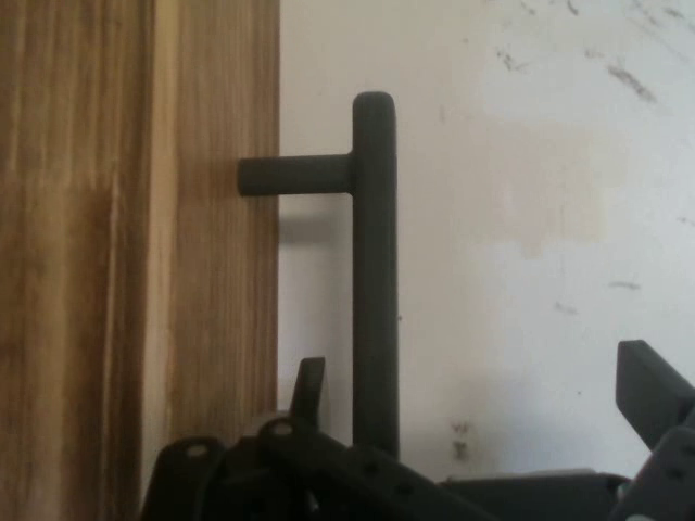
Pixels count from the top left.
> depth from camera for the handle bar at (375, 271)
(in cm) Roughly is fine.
Roughly 21 cm
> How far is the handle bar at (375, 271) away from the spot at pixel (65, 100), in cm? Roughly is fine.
Roughly 10 cm
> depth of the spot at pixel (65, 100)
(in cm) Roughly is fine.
Roughly 16 cm
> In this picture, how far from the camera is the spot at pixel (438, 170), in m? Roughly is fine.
Roughly 0.28 m
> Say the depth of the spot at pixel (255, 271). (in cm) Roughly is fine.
Roughly 25 cm
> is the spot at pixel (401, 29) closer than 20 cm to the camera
No
